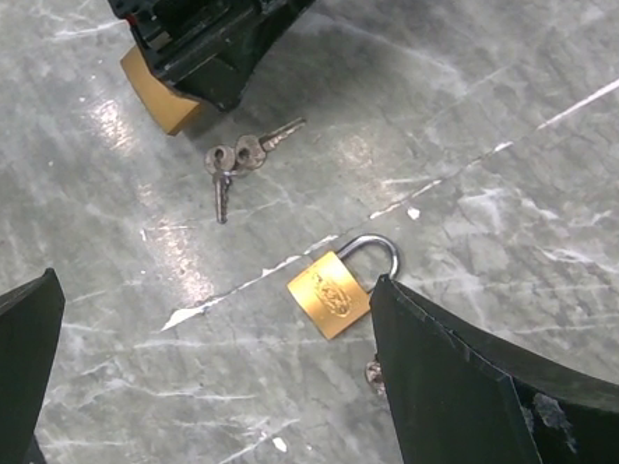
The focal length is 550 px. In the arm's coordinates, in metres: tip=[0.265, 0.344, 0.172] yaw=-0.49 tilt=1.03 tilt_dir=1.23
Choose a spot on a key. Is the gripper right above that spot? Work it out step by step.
Key: at (253, 148)
Spot straight below the gripper: (291, 295)
Error right in the picture ~ -0.022 m
Error up in the picture ~ 0.081 m
Picture right, in the arm's axes = (cos(yaw), sin(yaw)) = (cos(-0.49), sin(-0.49)) = (0.882, -0.471)
Picture up, in the arm's axes = (-sin(yaw), cos(yaw)) = (0.471, 0.882)
Move = error right * picture right + error up * picture up = -0.022 * (0.882, -0.471) + 0.081 * (0.471, 0.882) = (0.019, 0.082) m
Target = tip + move = (0.265, 0.344) + (0.019, 0.082) = (0.284, 0.426) m
Distance to move = sqrt(0.019**2 + 0.082**2) = 0.084 m
Lined up (within 0.02 m)? 0.084 >= 0.02, so no
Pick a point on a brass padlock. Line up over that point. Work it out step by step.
Brass padlock: at (327, 292)
Spot straight below the gripper: (291, 295)
Error right in the picture ~ 0.019 m
Error up in the picture ~ 0.001 m
Picture right, in the arm's axes = (cos(yaw), sin(yaw)) = (cos(-0.49), sin(-0.49)) = (0.882, -0.471)
Picture up, in the arm's axes = (-sin(yaw), cos(yaw)) = (0.471, 0.882)
Move = error right * picture right + error up * picture up = 0.019 * (0.882, -0.471) + 0.001 * (0.471, 0.882) = (0.017, -0.008) m
Target = tip + move = (0.265, 0.344) + (0.017, -0.008) = (0.282, 0.336) m
Distance to move = sqrt(0.017**2 + (-0.008)**2) = 0.019 m
Lined up already (within 0.02 m)? 0.019 < 0.02, so yes
